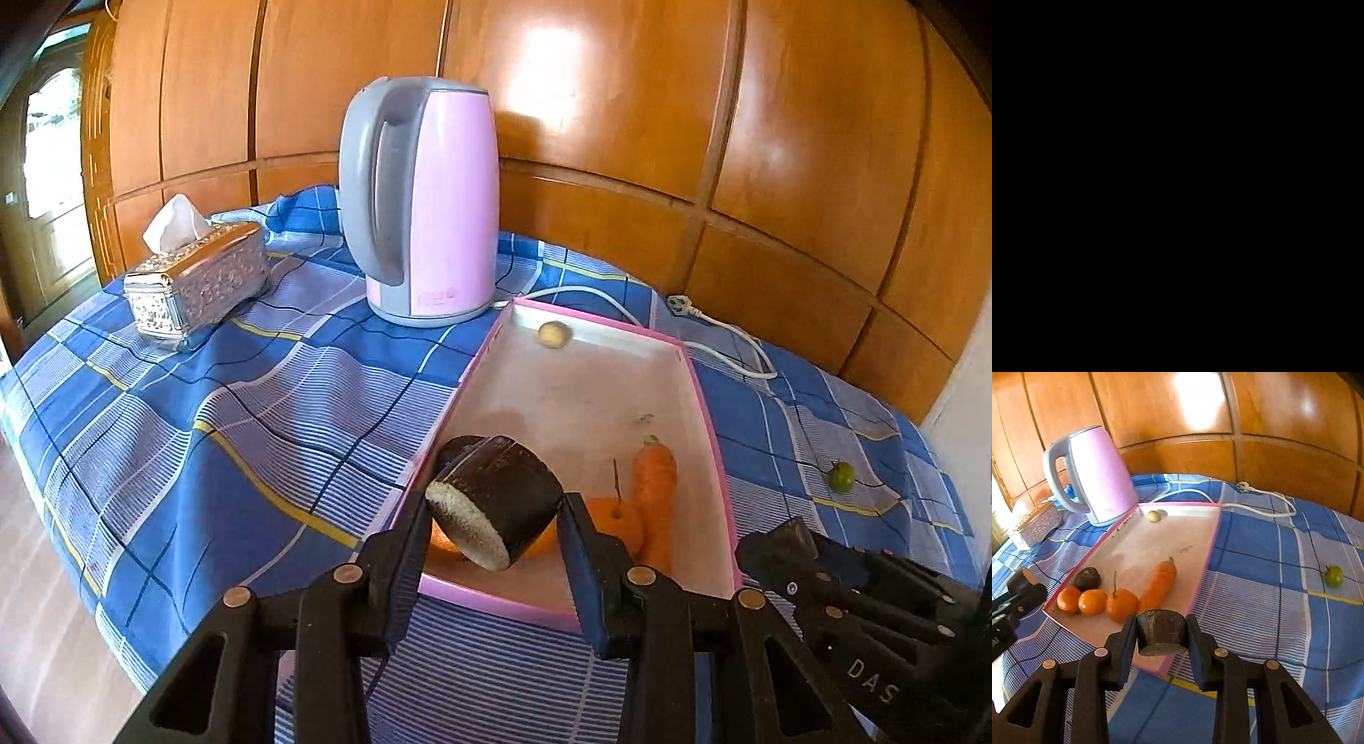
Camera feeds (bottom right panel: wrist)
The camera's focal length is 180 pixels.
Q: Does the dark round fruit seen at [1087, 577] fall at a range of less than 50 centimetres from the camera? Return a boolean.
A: true
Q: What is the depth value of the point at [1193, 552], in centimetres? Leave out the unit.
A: 26.8
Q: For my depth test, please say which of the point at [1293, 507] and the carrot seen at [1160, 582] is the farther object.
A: point at [1293, 507]
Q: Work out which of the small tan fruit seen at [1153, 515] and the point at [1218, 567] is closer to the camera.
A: point at [1218, 567]
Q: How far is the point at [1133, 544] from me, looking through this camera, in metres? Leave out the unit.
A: 0.309
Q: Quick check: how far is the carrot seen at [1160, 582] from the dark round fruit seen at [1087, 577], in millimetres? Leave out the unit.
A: 113
